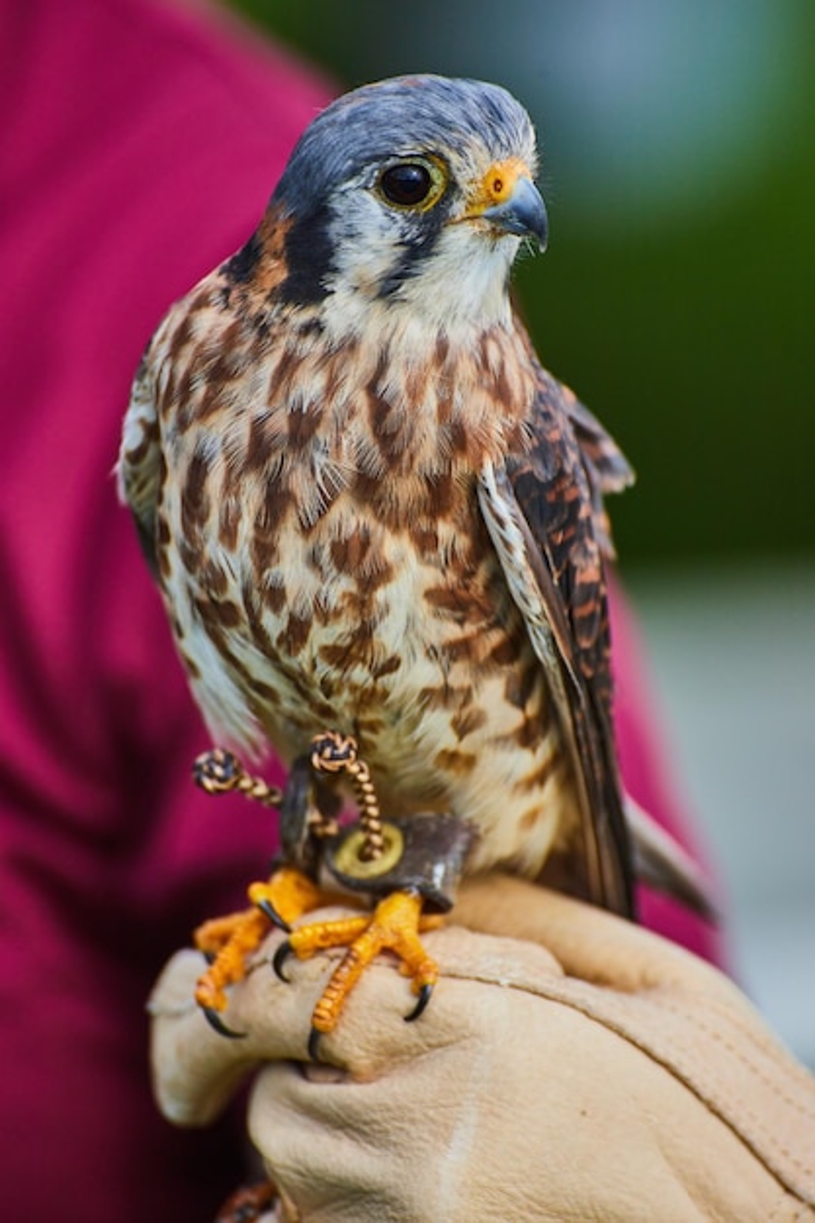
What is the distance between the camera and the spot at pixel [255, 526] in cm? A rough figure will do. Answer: ~36cm.
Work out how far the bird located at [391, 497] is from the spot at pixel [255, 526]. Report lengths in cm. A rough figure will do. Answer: ~2cm.
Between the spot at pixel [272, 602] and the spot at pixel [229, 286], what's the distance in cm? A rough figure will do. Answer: ~5cm.
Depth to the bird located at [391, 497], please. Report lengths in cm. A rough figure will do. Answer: ~35cm.
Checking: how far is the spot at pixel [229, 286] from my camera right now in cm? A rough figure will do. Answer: ~35cm.
